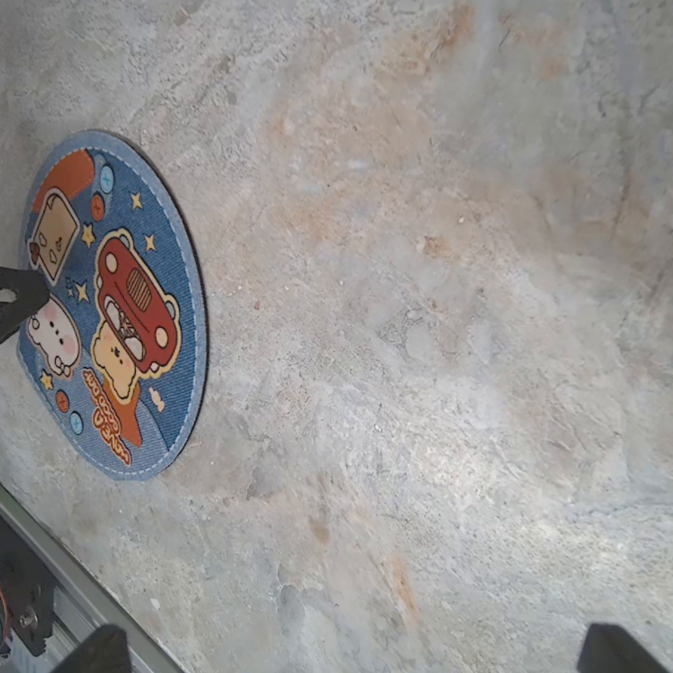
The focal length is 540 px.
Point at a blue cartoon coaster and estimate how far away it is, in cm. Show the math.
Pixel: (113, 344)
Endpoints: (111, 475), (116, 136)
Size in pixels = sqrt((116 - 111)^2 + (475 - 136)^2) = 339 px
True size: about 18.4 cm
Depth = focal length * true size / size in pixels = 540 * 18.4 / 339 = 29.3 cm
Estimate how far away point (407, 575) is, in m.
0.211
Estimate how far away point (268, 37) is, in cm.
21.5
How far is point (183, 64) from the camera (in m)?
0.245
